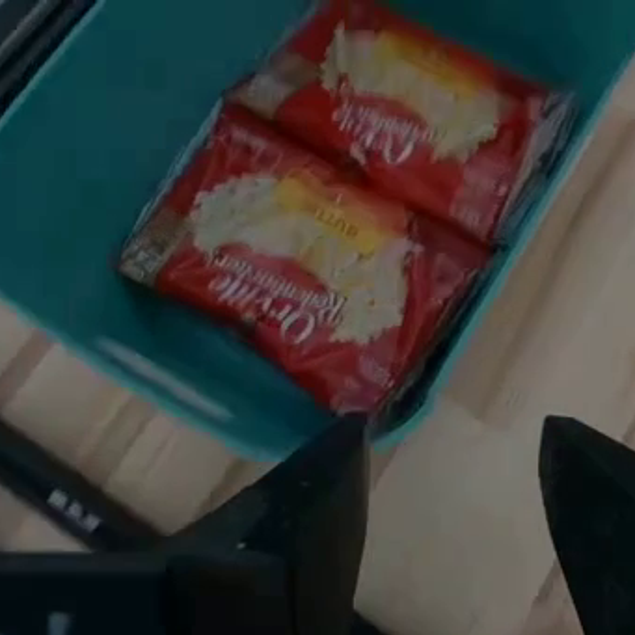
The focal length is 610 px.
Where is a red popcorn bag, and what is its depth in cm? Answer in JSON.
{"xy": [269, 243], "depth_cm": 29.2}
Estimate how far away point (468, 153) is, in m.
0.299
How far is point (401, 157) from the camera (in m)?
0.299
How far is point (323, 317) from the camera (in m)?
0.282
